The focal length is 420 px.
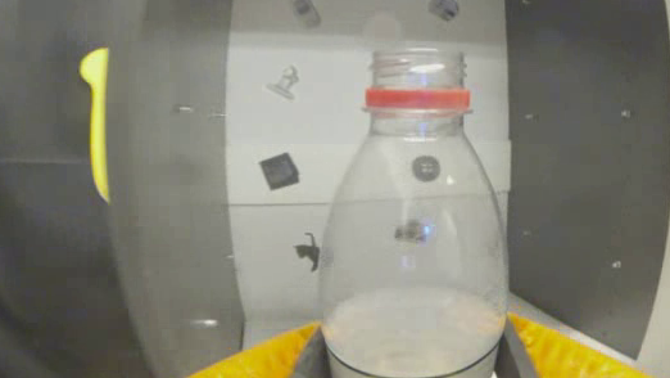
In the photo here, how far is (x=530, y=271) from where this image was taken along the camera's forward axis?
485 mm

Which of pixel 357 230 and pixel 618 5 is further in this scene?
pixel 618 5

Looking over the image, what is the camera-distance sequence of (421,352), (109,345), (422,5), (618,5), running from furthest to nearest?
(109,345)
(422,5)
(618,5)
(421,352)

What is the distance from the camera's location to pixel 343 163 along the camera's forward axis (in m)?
0.48

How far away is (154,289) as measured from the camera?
183 mm

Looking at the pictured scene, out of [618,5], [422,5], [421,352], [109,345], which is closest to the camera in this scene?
[421,352]

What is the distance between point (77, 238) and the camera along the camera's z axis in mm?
568

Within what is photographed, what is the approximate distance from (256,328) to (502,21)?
1.844 ft

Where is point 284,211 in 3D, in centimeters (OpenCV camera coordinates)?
(-6.0, 3.1, 48.1)

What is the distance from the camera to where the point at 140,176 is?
0.18 m

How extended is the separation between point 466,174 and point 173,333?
0.598ft

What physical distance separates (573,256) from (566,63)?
24.7cm

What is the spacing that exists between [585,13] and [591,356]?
386 mm

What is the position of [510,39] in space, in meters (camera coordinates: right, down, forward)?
(0.233, -0.225, 0.479)

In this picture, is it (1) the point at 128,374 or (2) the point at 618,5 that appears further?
(1) the point at 128,374

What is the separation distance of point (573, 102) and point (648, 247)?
0.20 metres

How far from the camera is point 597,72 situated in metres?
0.33

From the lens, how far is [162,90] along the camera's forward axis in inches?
8.19

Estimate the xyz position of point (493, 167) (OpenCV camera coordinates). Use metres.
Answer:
(0.209, -0.028, 0.514)

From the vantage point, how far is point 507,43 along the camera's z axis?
484 millimetres

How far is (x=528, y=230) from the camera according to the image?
487 mm

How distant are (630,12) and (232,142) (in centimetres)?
44.0

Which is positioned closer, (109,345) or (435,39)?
(435,39)
